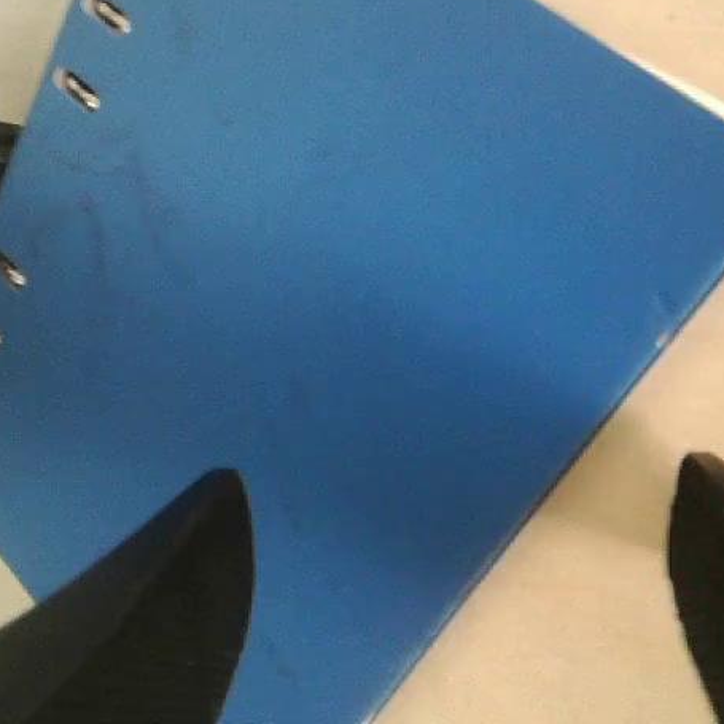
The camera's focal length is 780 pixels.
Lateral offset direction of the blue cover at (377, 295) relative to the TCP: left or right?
Left, that's it.
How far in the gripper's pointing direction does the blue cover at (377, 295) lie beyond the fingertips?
1.4 inches ahead.
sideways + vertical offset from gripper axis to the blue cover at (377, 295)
It's 0.6 inches left and 1.0 inches up.
